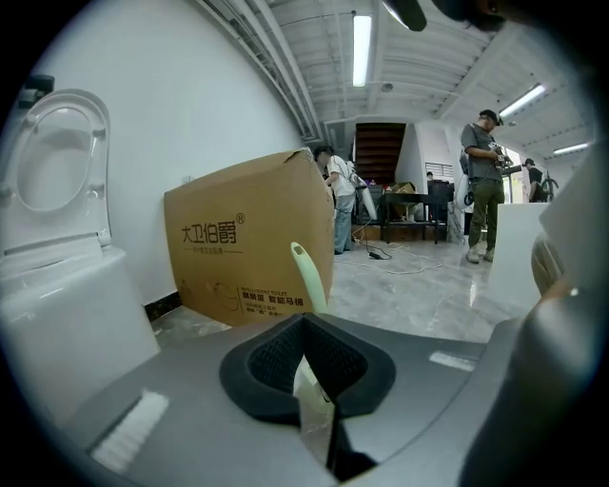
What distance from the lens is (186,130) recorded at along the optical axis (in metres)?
0.612

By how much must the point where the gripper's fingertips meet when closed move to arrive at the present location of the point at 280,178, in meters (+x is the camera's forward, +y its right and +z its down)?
(0.275, -0.072, -0.238)

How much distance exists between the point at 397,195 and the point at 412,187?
0.621 m

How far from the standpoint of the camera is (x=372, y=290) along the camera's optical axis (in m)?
0.819

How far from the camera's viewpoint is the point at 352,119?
7.723 ft

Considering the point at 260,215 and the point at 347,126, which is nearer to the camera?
the point at 260,215

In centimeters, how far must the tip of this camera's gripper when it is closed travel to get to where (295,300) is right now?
35.9

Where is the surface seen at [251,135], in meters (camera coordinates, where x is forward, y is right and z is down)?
(1.255, -0.536, -1.137)

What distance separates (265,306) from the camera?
1.562ft

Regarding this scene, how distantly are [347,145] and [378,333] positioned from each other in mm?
4601

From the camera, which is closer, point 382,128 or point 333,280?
point 333,280

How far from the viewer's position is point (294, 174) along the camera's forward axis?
0.376 metres

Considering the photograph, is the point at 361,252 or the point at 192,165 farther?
the point at 361,252

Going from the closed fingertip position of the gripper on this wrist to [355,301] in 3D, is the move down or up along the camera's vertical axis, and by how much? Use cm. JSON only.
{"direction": "down", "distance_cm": 26.6}

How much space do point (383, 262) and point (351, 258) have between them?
0.354 metres

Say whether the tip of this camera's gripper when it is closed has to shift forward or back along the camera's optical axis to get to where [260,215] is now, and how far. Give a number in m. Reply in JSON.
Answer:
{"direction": "forward", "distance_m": 0.307}

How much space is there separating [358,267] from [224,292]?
1.085 metres

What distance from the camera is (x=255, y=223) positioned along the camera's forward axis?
42.5 centimetres

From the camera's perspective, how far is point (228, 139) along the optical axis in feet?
3.195

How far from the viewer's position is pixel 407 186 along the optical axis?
2.248 meters

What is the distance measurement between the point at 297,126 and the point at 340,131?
1.038 m

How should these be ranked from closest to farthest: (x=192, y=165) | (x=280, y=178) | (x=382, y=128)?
1. (x=280, y=178)
2. (x=192, y=165)
3. (x=382, y=128)

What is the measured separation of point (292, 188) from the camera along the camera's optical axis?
0.383 meters

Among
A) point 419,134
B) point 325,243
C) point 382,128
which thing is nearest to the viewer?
point 325,243

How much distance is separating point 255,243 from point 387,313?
0.662 m

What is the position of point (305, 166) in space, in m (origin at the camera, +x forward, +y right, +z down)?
(0.371, 0.009, -0.213)

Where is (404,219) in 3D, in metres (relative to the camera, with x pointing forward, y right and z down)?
(2.316, 1.896, -0.446)
